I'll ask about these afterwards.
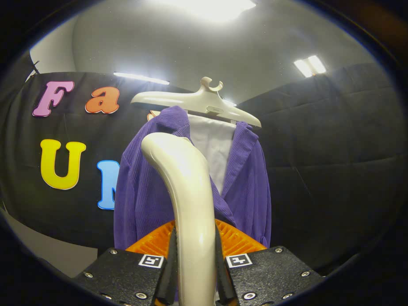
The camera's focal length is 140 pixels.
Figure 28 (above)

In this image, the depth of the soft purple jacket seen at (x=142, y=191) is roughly 20.0 cm.
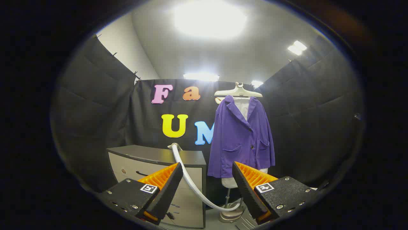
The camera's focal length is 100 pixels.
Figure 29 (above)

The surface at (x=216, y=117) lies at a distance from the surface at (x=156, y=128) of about 75.8 cm.
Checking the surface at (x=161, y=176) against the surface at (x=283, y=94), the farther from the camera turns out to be the surface at (x=283, y=94).
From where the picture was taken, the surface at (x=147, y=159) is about 36.8 cm away.
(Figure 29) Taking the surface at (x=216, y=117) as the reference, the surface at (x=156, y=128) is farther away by 40.8 cm.
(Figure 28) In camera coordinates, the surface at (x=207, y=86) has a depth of 35.8 cm.
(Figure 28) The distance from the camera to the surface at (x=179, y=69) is 205.7 cm.
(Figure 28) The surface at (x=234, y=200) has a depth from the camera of 28.6 cm.
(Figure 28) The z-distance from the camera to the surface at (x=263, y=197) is 33.5 cm.
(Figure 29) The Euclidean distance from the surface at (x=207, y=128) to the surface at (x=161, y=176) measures 109.3 cm.
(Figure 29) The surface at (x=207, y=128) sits 118.9 cm from the camera.
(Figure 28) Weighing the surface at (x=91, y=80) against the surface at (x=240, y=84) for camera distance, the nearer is the surface at (x=91, y=80).
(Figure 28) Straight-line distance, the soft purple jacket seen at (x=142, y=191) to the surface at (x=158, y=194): 2.7 cm.
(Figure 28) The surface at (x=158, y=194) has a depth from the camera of 21.5 cm.
